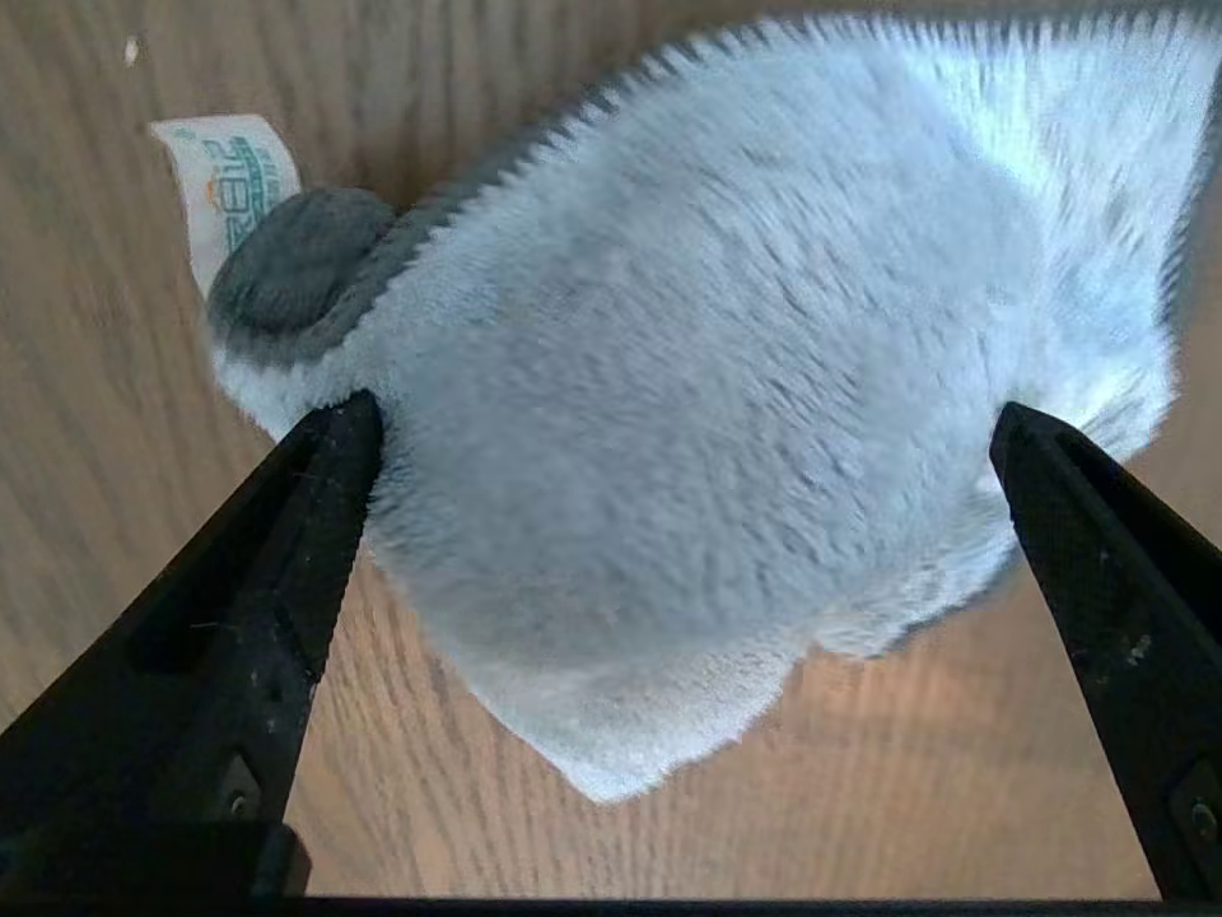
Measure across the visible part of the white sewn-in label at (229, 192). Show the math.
True span ≈ 2.0 cm
Edges: (185, 206), (299, 172)
Span in pixels = sqrt((299 - 185)^2 + (206 - 172)^2) = 119 px
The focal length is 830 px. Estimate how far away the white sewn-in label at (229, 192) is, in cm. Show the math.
Distance from the camera = focal length * true span / span in pixels = 830 * 2.0 / 119 = 13.9 cm
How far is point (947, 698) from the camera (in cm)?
20.4
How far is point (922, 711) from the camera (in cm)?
20.7
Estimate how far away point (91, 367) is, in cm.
15.5
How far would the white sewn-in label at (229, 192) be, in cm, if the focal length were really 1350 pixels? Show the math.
Distance from the camera = focal length * true span / span in pixels = 1350 * 2.0 / 119 = 22.7 cm
